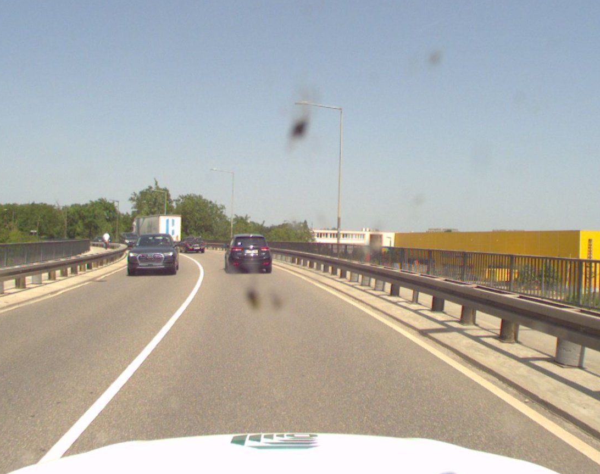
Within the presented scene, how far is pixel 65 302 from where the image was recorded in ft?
40.9

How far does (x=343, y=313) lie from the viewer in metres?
10.4

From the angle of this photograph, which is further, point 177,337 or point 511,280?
point 511,280

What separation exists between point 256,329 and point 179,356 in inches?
80.7

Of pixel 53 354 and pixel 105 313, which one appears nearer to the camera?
pixel 53 354

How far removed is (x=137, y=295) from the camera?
45.8 ft

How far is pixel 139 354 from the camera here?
685 cm

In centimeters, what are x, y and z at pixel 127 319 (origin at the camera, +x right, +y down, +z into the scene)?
(-327, 153, 984)

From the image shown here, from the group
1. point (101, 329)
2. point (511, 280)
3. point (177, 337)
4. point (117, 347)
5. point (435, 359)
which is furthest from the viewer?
point (511, 280)

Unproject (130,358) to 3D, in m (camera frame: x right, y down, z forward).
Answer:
(-2.18, 1.53, 6.70)

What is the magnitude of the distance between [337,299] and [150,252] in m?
11.1

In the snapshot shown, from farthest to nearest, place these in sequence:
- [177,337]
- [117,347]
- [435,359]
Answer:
[177,337]
[117,347]
[435,359]

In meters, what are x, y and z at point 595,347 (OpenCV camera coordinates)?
(2.66, 0.99, 5.03)

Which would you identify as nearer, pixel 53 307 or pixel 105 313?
pixel 105 313

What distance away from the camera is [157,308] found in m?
11.3

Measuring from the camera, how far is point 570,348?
5898 millimetres

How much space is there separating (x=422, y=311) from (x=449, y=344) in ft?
9.63

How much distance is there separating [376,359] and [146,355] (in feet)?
9.57

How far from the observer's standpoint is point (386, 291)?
539 inches

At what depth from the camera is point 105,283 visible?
1744 centimetres

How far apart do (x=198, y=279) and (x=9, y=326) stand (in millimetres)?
9797

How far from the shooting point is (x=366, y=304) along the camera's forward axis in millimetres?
11724

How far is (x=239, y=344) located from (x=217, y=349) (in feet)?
1.33
